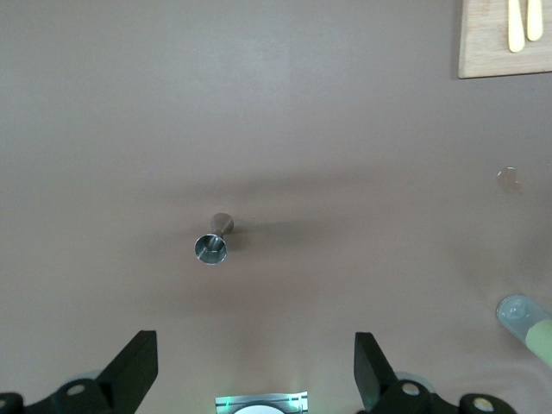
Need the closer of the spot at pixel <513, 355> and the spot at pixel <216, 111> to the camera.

That's the spot at pixel <216, 111>.

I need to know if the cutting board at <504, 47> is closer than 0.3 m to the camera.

no

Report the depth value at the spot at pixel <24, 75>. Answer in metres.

I'd say 0.511 m.

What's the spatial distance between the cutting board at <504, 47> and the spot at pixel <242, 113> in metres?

0.415 m or so.

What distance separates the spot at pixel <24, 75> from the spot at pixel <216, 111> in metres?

Approximately 0.296 m.

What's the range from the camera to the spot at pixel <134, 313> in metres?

Depth: 0.639 m.

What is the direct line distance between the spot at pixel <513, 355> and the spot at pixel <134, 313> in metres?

roughly 0.782 m

